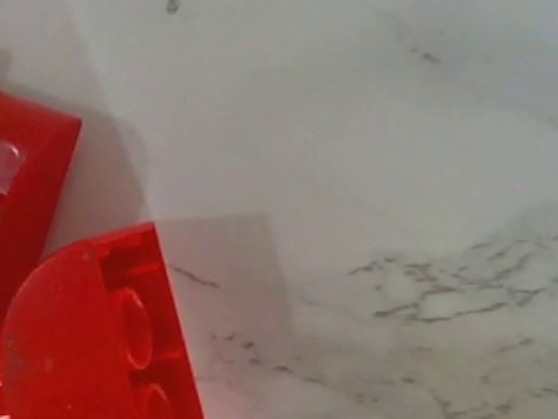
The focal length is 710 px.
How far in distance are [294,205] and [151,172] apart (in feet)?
0.086

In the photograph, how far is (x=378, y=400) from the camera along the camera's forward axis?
0.404 ft

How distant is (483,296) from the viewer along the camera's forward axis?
0.120m

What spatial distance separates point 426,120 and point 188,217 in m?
0.043

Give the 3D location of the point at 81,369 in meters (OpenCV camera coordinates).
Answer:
(-0.028, 0.023, 0.098)

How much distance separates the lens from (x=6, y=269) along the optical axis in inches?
4.40

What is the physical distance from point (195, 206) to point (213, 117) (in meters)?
0.016

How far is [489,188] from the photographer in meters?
0.119

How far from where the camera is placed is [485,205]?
11.9 centimetres

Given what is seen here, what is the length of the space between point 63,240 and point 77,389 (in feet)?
0.123

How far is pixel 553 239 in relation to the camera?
0.118 metres

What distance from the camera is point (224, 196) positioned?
12.4cm

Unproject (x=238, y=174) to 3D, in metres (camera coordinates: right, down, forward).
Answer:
(-0.007, -0.006, 0.123)

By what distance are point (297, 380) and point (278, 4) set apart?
0.065 metres

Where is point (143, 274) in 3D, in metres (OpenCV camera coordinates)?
(-0.022, 0.011, 0.113)

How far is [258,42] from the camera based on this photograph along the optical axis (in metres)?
0.121

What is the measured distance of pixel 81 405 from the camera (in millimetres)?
98
